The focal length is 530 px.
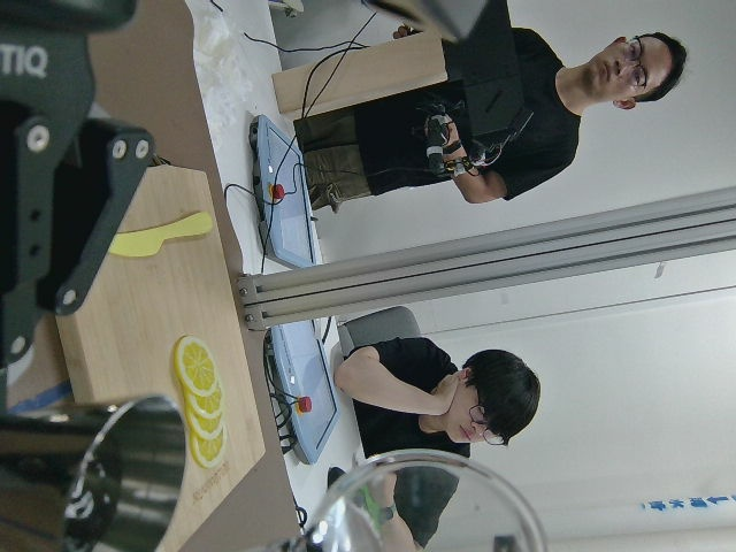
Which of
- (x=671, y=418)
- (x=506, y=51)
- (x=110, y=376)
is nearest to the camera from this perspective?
(x=110, y=376)

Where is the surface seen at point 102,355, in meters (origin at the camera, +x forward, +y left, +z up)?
(0.391, 0.196, -0.060)

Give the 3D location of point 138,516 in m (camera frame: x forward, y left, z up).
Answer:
(0.147, 0.064, -0.067)

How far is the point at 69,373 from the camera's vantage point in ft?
1.23

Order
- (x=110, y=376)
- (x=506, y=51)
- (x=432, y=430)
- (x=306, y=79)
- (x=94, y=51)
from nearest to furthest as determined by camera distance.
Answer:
(x=110, y=376) < (x=94, y=51) < (x=506, y=51) < (x=306, y=79) < (x=432, y=430)

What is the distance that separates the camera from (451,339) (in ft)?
8.47

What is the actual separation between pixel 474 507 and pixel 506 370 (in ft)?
3.48

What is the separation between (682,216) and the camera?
1.791 feet

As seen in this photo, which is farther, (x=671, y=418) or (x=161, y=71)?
(x=671, y=418)

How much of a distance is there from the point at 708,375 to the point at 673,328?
26.8 cm

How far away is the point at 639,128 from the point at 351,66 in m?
1.64

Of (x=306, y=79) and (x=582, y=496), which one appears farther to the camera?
(x=582, y=496)

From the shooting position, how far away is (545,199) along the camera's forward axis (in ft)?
7.91

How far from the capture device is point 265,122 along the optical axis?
106.4cm

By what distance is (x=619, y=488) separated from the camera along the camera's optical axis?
8.292 feet

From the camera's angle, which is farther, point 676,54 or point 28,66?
point 676,54

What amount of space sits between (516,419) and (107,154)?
116.5 centimetres

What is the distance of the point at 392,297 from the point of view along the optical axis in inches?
24.17

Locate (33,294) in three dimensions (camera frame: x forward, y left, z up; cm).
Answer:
(13.6, 8.6, -0.5)

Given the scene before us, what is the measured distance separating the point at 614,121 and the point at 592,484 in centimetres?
169.4

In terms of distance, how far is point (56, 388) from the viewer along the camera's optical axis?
0.37 metres

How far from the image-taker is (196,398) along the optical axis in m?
0.48

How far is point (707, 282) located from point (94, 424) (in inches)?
105.43
